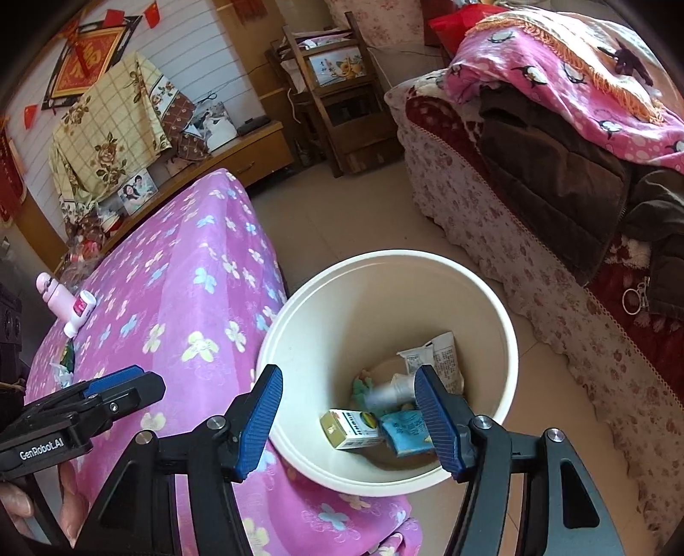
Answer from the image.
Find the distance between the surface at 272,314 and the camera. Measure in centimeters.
Maybe 44.8 cm.
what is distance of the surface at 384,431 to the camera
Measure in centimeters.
Depth: 34.5 cm.
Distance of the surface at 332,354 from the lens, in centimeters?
Close to 40.0 cm.
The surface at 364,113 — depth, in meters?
Depth: 1.177 m.
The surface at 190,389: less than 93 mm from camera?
No
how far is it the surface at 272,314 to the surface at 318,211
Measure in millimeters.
Somewhere around 830 mm.
